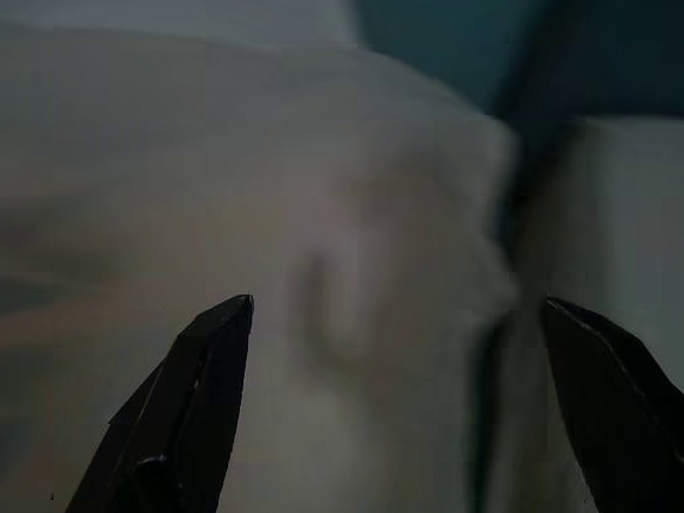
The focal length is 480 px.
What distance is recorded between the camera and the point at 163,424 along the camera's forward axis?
0.07 meters

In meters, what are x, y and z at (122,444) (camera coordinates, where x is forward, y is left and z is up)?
(0.070, 0.031, -0.027)

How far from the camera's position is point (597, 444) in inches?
3.40

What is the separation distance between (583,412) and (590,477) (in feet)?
0.04

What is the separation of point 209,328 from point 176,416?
2.1 centimetres

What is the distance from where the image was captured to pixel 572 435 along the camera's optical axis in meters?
0.10

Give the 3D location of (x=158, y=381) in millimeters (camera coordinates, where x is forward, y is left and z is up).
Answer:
(80, 30, -20)

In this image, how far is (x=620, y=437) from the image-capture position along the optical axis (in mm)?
80

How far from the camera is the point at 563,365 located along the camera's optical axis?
101 mm

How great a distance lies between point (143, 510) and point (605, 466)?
0.249 ft

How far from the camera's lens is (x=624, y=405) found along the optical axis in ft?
0.26

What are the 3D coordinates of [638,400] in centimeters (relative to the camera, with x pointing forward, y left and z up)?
(7.5, -4.7, -2.3)

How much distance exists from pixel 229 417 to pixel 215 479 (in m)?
0.01

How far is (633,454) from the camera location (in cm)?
7.6

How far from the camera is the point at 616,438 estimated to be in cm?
8.0

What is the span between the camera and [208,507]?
0.265 feet
